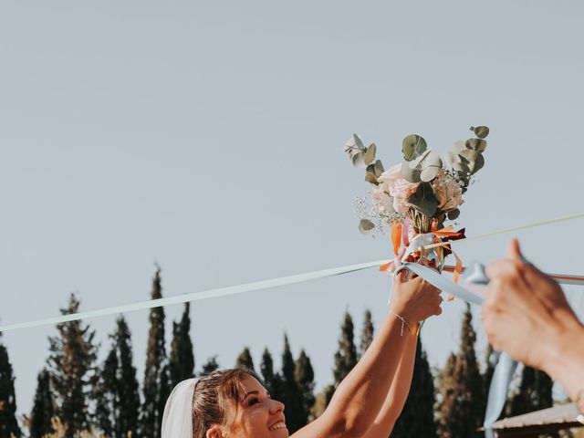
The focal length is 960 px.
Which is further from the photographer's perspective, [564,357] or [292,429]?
[292,429]

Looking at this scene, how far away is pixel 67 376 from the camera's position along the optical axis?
29.7 m

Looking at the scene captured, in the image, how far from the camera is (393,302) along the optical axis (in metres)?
3.68

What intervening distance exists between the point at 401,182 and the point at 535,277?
112 inches

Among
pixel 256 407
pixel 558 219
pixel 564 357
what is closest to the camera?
pixel 564 357

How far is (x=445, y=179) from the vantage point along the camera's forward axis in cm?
432

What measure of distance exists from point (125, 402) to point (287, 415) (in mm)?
5348

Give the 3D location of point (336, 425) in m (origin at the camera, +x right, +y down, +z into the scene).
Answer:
(0.15, 0.71, 3.28)

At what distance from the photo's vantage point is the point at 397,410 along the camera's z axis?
4008 millimetres

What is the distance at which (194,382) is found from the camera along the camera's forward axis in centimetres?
399

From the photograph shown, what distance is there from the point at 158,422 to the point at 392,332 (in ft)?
91.8

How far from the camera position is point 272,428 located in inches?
147

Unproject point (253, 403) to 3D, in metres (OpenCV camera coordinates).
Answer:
(-0.15, 0.73, 3.79)

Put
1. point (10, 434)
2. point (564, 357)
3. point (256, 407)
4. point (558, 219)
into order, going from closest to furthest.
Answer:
point (564, 357)
point (558, 219)
point (256, 407)
point (10, 434)

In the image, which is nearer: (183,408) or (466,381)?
(183,408)

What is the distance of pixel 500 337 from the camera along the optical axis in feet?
4.99

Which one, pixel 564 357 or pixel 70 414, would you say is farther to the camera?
pixel 70 414

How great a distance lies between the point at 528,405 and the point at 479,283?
30.8 meters

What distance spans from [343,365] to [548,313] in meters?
31.4

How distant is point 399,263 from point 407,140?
588 mm

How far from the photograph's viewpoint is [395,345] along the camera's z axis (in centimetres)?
338

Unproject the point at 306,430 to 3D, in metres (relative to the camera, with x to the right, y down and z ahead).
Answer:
(0.05, 0.75, 3.39)

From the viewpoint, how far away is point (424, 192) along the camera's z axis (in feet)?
14.0
